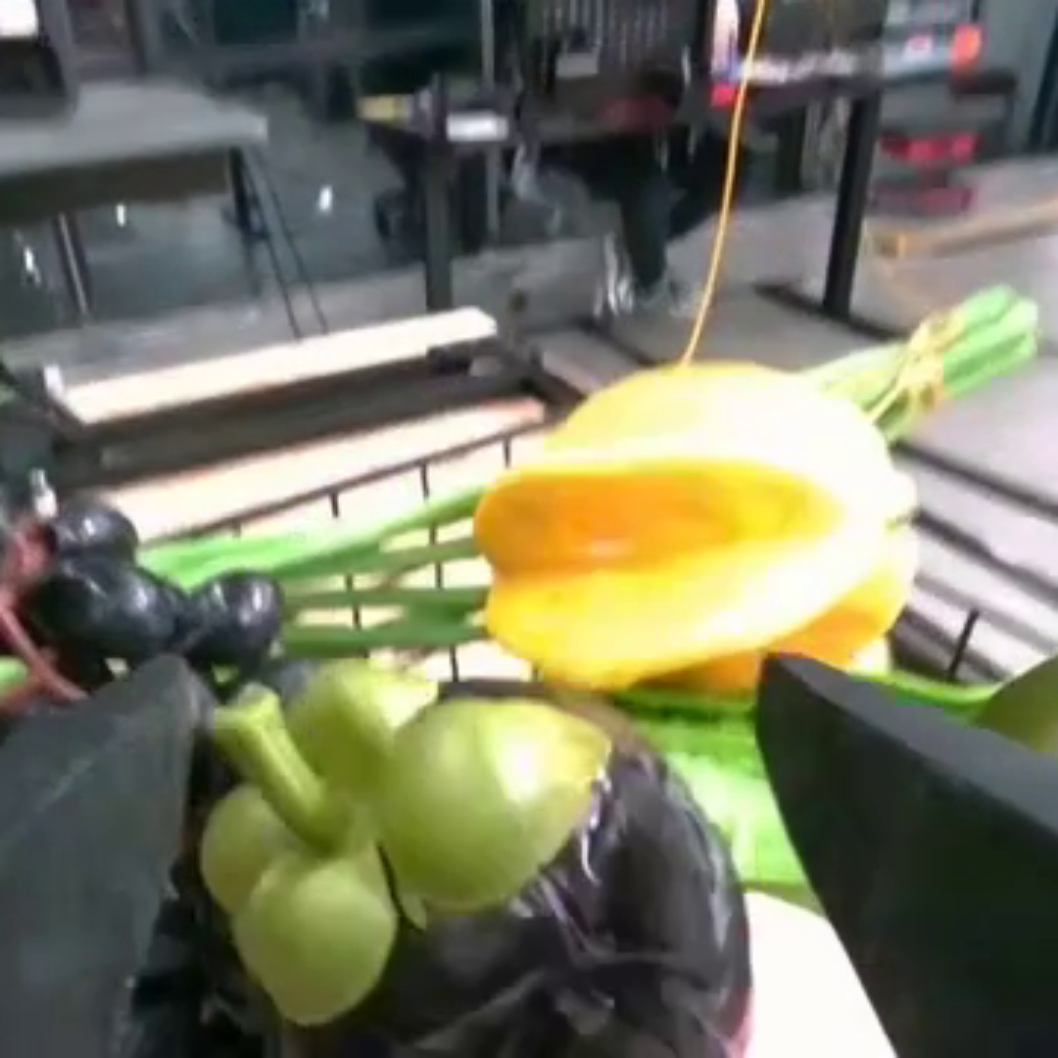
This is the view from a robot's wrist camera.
To grasp the yellow fruit seen at (683, 530), what opening width is needed? -> 8.6 cm.
What's the green fruit seen at (486, 792)'s width? -> 2.3 cm.
Which is nearest the camera out of the green fruit seen at (486, 792) and the yellow fruit seen at (683, 530)? -> The green fruit.
From this vantage point, how far off is the yellow-green fruit seen at (315, 924)? -> 11.0 cm.
